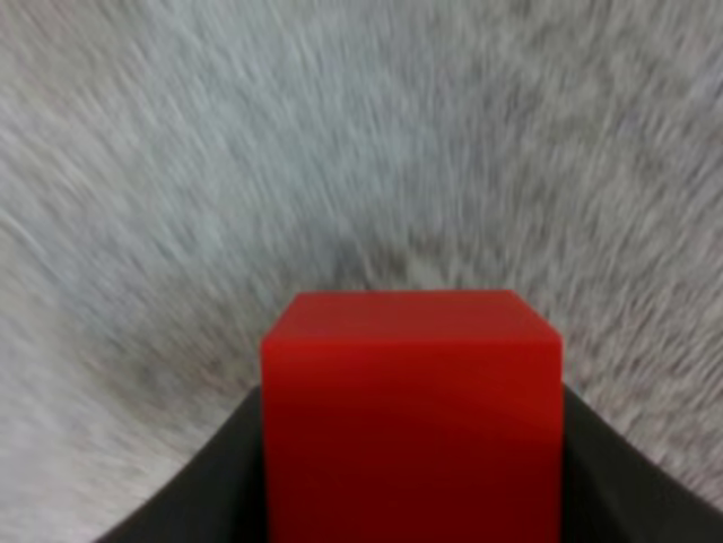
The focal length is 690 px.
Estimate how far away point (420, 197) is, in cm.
14.3
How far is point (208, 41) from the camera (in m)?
0.140
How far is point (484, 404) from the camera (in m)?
0.096
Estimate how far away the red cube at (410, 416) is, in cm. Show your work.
Real size ~ 4.2 cm
Edge pixels: (263, 416), (562, 416)
Size in the image = 562 - 263 = 299 px
Depth = focal length * real size / size in the image = 690 * 4.2 / 299 = 9.7 cm
